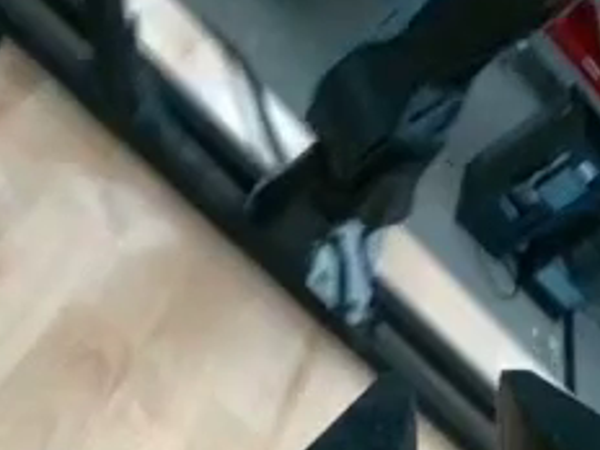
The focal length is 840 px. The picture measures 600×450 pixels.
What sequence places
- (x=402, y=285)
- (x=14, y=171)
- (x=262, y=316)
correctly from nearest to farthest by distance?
(x=14, y=171) < (x=262, y=316) < (x=402, y=285)

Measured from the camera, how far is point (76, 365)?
1.410 feet

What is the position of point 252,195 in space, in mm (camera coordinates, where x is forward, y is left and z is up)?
(579, 31, 20)

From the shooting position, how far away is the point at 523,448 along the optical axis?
0.087m

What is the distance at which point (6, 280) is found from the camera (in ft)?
1.417

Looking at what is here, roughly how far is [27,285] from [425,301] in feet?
1.165

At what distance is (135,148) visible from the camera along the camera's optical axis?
55.2cm

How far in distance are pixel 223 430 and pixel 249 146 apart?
0.769 feet

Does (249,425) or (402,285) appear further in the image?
(402,285)

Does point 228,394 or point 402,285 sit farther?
point 402,285

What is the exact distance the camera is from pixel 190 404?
0.467m

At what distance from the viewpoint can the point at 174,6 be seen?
0.679 metres

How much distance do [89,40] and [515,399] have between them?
1.543 feet

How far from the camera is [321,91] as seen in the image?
51.1 cm

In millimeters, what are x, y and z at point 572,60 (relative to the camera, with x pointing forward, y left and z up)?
(3506, -1162, 695)

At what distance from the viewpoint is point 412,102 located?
0.470 m

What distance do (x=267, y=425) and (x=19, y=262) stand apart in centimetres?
17.0

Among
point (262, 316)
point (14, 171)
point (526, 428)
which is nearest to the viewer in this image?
point (526, 428)

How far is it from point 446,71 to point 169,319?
8.36 inches

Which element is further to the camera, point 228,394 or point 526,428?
point 228,394

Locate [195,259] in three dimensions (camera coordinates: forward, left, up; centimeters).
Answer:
(53.8, 6.5, -2.3)

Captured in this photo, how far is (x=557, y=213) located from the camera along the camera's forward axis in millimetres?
2746

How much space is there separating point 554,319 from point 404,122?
2633 mm
